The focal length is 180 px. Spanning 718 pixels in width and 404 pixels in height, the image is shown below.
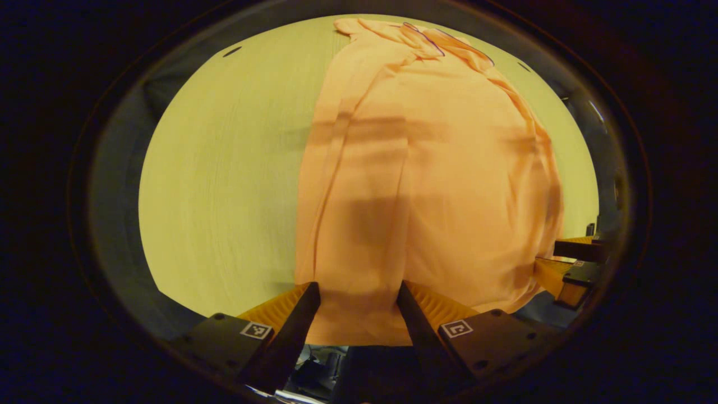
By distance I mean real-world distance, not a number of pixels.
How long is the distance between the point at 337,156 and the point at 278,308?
0.440ft

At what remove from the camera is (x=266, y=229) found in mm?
137

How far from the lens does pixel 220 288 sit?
0.437ft

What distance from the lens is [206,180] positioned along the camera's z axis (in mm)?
143

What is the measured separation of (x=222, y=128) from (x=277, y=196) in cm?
13.5

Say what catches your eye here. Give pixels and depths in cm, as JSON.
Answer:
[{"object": "table", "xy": [224, 185], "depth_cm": 14.1}]

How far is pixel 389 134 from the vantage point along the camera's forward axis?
140mm

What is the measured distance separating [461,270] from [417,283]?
0.04m

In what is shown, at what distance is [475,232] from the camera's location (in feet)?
0.44

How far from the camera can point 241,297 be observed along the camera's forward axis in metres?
0.13

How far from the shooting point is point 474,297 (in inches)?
5.15

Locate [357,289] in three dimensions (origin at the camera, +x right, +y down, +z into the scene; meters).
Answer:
(-0.002, 0.079, 0.133)

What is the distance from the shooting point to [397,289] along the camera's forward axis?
13.0cm

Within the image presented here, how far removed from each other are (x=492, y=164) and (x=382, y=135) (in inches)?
4.52

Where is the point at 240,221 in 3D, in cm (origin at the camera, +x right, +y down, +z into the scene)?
(-10.8, 1.6, 13.7)
